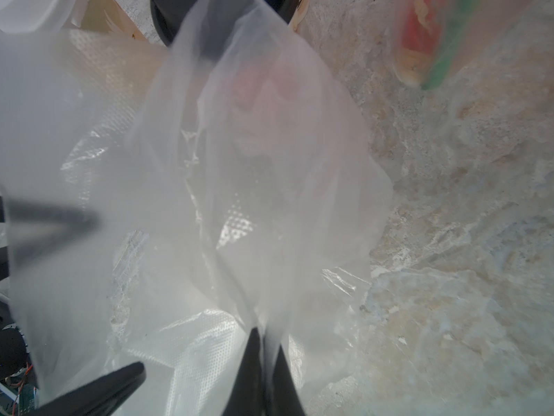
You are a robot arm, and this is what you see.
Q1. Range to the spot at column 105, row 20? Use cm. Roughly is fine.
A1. about 18 cm

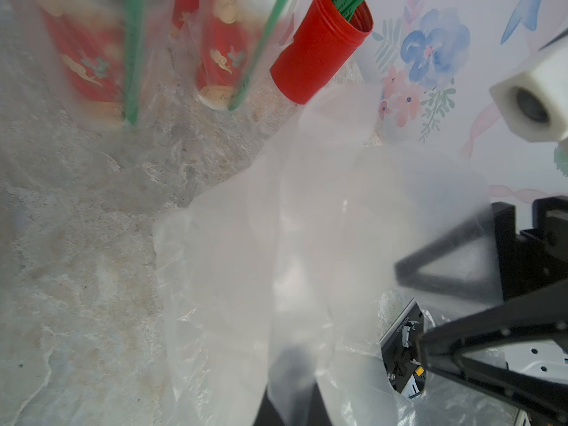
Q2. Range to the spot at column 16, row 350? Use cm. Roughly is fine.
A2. about 20 cm

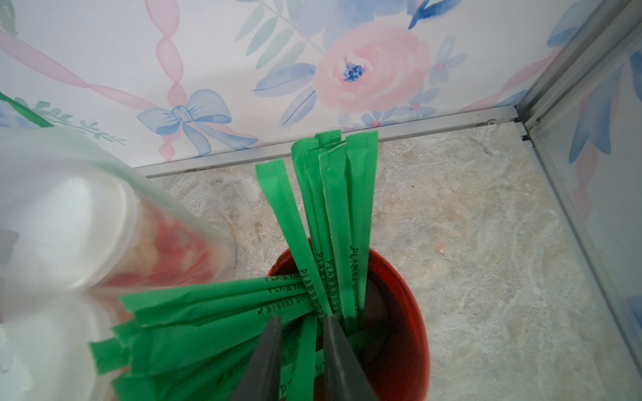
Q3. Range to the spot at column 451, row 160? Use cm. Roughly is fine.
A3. about 31 cm

